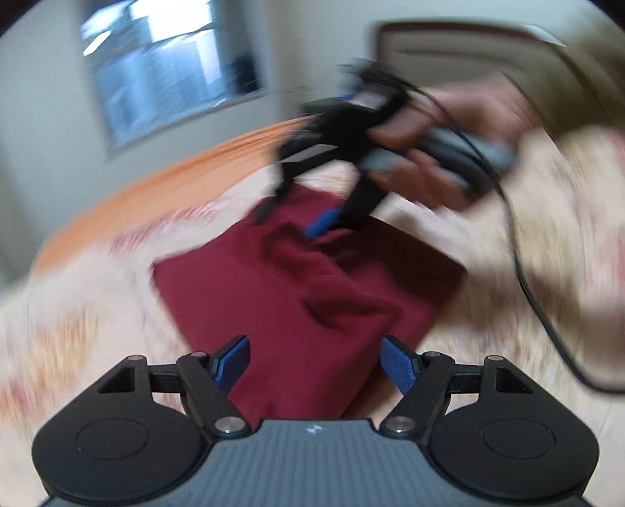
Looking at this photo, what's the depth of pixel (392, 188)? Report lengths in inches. 9 inches
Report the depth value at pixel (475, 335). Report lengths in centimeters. 23 centimeters
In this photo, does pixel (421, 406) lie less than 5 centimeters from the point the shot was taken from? nope
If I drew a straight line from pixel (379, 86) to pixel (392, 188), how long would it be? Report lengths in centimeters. 9 centimeters
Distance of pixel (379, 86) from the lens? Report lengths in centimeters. 20 centimeters
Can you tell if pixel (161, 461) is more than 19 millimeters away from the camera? yep
